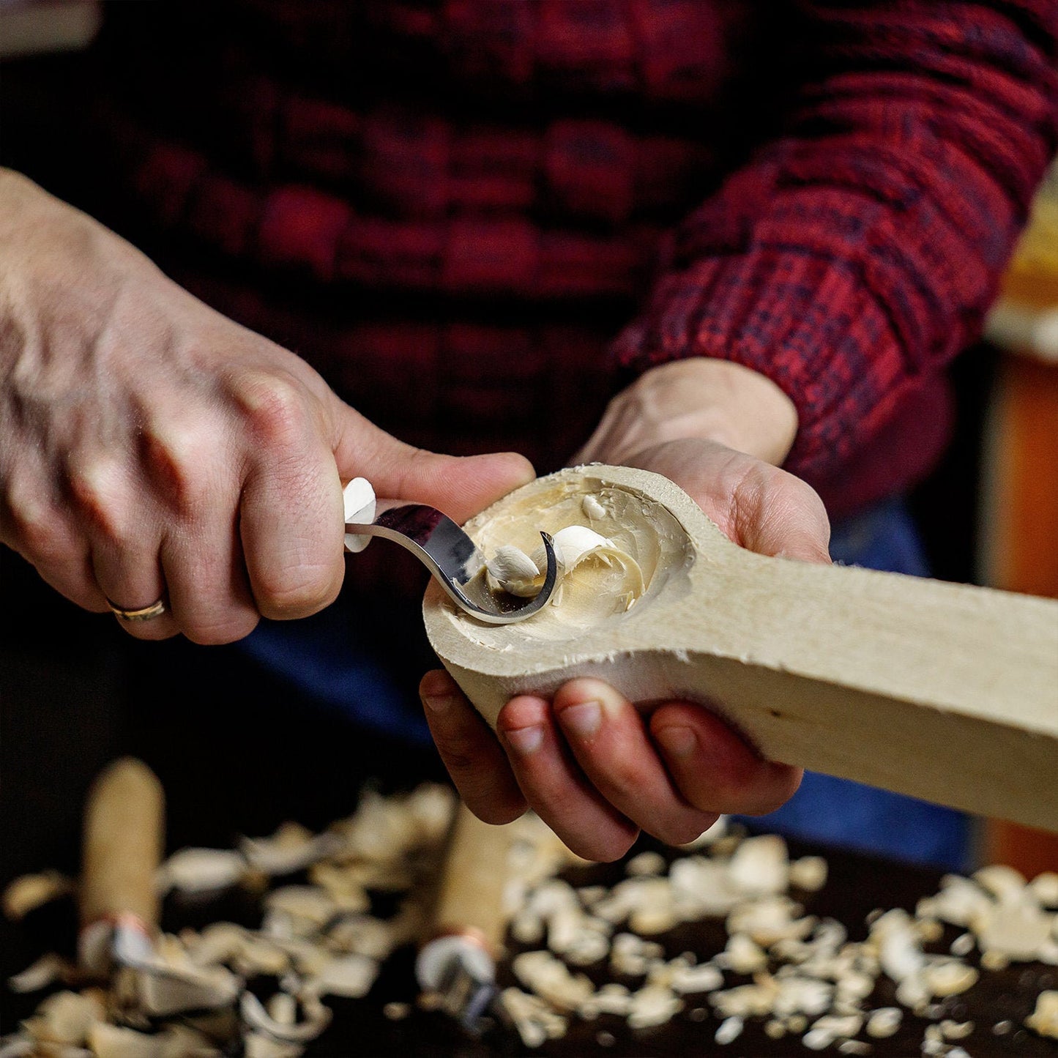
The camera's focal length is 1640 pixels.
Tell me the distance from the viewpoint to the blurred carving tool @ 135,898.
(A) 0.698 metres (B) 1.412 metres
(A) 0.698 metres
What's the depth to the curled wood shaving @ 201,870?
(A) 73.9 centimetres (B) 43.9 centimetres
(A) 73.9 centimetres
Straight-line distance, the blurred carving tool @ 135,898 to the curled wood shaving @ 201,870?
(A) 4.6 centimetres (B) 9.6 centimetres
(A) 4.6 centimetres
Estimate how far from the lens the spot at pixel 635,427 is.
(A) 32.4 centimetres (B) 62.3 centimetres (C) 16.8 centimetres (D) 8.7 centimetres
(B) 62.3 centimetres
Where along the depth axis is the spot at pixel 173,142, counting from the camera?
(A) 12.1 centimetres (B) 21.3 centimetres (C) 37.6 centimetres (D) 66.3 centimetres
(D) 66.3 centimetres
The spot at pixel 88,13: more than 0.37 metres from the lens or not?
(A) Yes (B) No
(A) Yes
